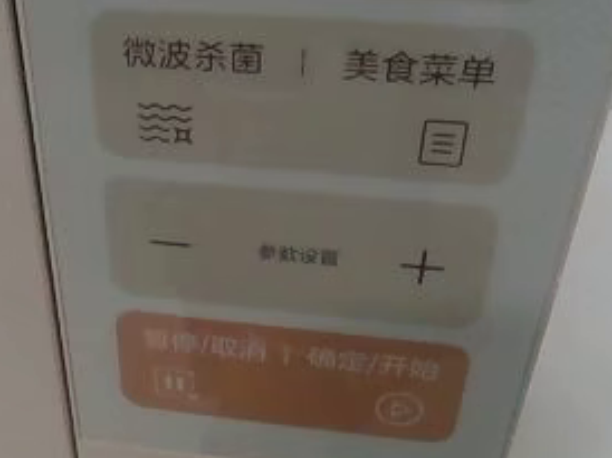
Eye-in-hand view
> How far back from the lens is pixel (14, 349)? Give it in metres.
0.16
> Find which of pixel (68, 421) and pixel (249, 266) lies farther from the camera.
pixel (68, 421)
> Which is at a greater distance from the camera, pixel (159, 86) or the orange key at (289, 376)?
orange key at (289, 376)
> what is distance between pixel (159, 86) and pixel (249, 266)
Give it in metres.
0.03
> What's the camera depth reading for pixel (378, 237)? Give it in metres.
0.13
